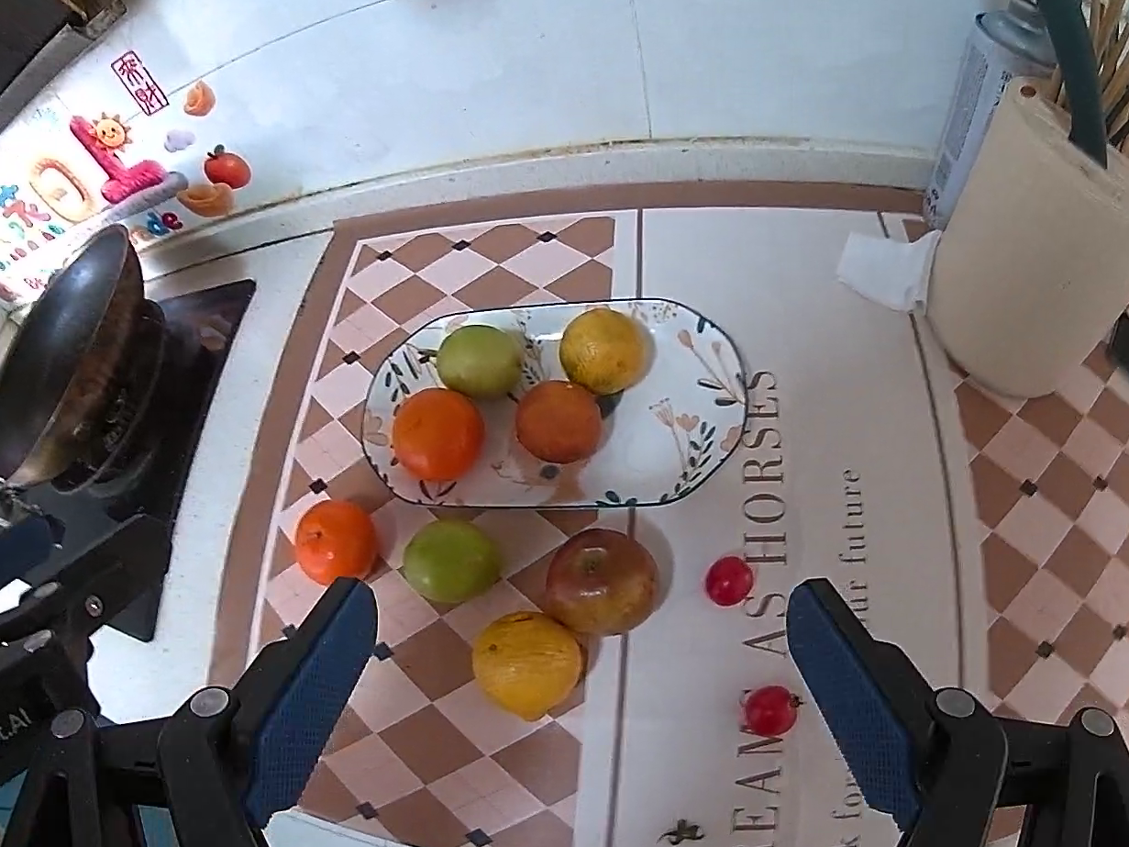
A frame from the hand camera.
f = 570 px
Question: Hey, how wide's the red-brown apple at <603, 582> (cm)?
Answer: 6

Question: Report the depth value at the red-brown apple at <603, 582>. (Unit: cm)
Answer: 30

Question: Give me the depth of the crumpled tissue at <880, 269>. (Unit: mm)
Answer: 404

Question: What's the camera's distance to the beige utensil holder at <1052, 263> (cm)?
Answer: 24

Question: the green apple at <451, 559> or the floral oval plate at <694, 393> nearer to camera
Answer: green apple

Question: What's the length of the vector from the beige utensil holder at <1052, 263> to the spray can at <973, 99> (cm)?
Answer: 16

